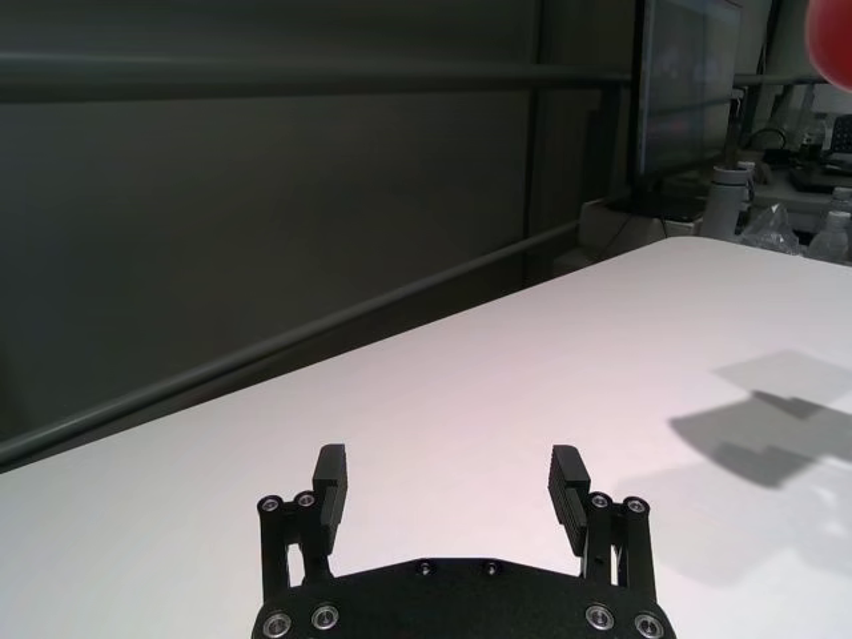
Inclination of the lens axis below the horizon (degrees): 24
